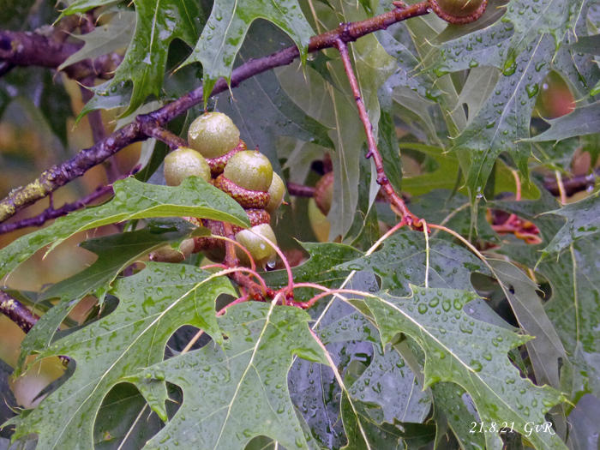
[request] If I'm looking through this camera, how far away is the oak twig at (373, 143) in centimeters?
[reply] 38.2 centimetres
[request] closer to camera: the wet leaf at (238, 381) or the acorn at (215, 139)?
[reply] the wet leaf
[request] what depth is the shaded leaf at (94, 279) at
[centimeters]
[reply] 35.6 centimetres
